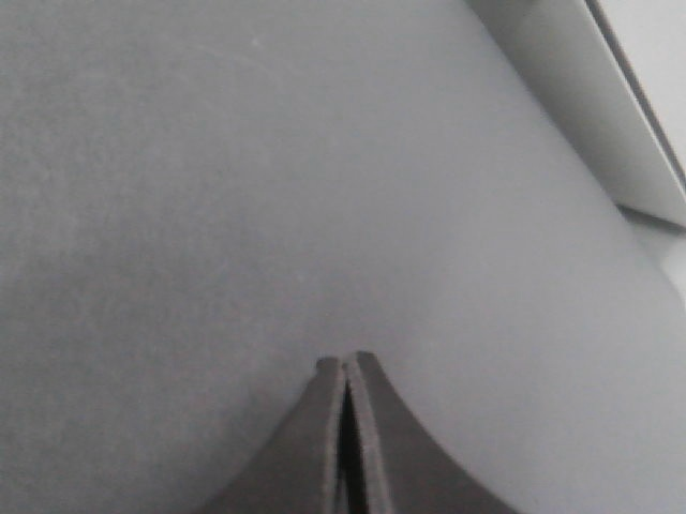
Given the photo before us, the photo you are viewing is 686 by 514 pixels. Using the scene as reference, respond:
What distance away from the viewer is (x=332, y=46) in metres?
0.207

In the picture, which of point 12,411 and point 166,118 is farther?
point 166,118

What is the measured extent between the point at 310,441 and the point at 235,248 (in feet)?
0.223

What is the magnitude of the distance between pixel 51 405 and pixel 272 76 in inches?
4.59

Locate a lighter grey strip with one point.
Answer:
[569,86]

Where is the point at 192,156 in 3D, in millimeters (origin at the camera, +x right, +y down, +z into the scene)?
(-40, -23, 135)

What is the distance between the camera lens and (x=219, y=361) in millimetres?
123

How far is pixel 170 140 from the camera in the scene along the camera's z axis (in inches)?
5.17

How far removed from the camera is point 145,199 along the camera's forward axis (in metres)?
0.121

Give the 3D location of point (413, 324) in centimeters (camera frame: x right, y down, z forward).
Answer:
(2.4, 2.8, 18.8)

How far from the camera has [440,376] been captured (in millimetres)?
191

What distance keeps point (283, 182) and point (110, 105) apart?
52 millimetres

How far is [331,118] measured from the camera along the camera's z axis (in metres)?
0.190

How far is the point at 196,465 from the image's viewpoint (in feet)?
0.368

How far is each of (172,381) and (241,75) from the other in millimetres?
93

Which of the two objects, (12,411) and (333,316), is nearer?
(12,411)

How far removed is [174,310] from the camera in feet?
0.387

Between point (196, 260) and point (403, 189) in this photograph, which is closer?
point (196, 260)
